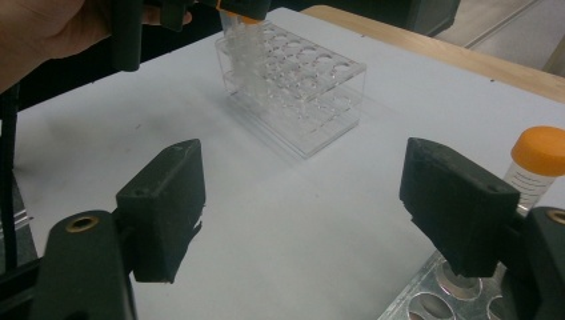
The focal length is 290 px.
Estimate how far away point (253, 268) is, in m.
0.222
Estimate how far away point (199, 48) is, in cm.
48.1
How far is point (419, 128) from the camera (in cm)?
31.3
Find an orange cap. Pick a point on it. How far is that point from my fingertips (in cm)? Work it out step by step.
Where the fingertips would meet: pixel (305, 176), depth ≈ 11.2 cm
Orange cap: pixel (539, 150), depth ≈ 11.7 cm
Ahead = object depth - fingertip depth = 11.7 - 11.2 = 0.5 cm
Right of the fingertips ≈ 9.6 cm
Down from the fingertips ≈ -1.1 cm
Total distance = √(ahead² + right² + down²) = √(0.5² + 9.6² + (-1.1)²) = 9.7 cm
